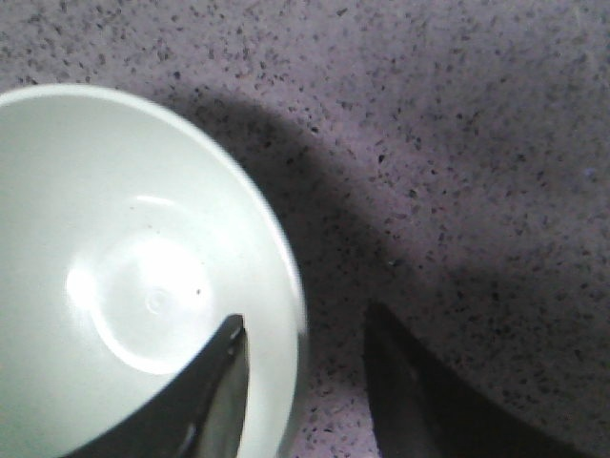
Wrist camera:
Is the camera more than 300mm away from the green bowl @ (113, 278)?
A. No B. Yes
A.
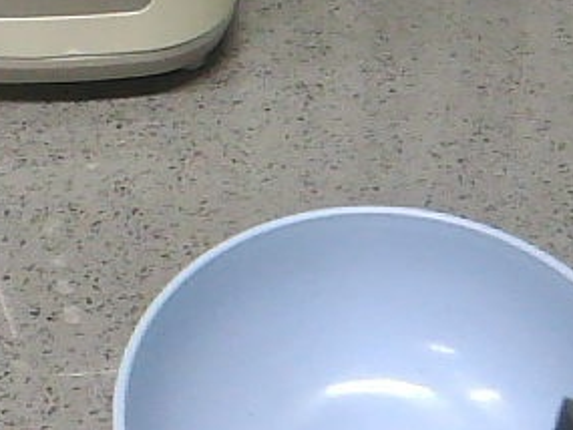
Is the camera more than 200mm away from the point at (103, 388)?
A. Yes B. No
A.
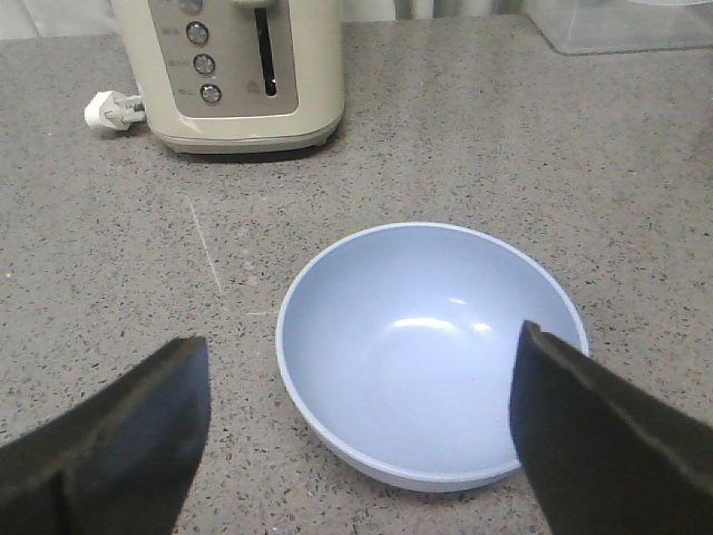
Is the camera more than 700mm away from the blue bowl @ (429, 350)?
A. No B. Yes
A.
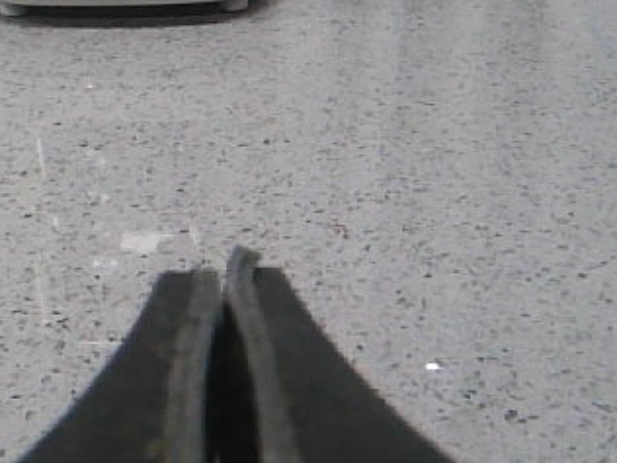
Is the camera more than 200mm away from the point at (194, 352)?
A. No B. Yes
A.
